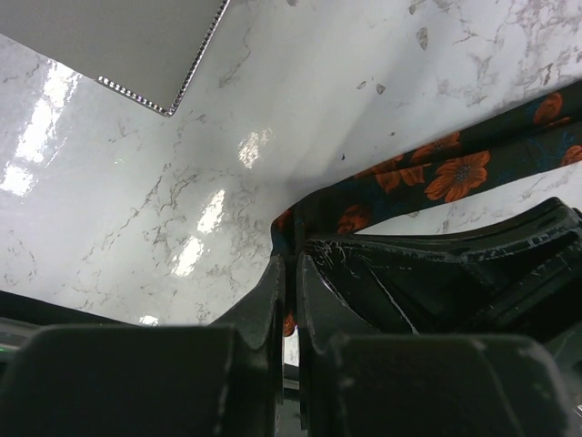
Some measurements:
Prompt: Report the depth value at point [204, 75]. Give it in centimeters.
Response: 15.8 cm or so.

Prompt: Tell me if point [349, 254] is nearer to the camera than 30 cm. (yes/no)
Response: Yes

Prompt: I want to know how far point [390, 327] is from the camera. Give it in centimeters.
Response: Approximately 16.4 cm.

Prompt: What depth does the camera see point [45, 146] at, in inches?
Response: 5.9 in, roughly.

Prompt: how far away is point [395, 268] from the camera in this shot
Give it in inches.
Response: Somewhere near 6.5 in.

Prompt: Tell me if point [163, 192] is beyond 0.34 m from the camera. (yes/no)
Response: No

